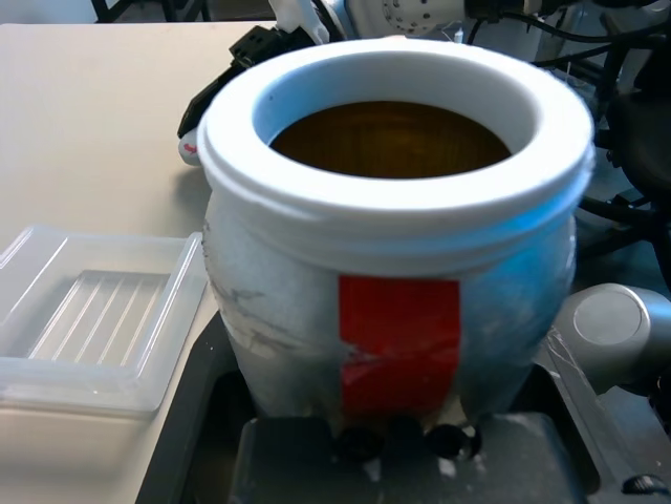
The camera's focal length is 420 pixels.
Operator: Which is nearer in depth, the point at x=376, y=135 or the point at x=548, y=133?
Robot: the point at x=548, y=133
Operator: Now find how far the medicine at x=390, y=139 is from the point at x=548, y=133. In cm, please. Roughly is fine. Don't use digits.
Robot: three centimetres
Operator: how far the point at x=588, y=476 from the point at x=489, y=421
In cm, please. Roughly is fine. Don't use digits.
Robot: two centimetres
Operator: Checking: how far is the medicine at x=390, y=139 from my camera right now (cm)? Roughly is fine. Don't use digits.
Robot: eight centimetres
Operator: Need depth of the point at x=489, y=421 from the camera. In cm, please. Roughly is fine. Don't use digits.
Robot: six centimetres
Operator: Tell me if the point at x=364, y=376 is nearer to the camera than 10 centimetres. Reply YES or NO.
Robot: YES
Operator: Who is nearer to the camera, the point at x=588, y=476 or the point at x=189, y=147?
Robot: the point at x=588, y=476
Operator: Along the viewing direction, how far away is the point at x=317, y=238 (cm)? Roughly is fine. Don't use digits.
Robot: five centimetres
